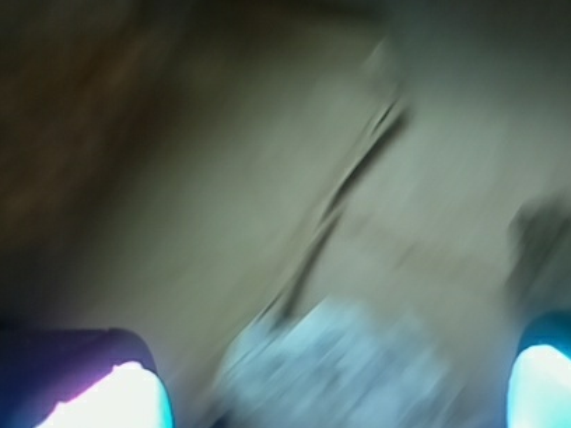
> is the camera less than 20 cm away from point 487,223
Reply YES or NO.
YES
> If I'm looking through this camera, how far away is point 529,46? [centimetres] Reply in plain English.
Point 529,46 lies at roughly 13.4 cm from the camera.
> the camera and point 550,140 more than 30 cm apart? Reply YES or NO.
NO
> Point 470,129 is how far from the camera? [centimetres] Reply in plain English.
The distance from the camera to point 470,129 is 13.8 cm.
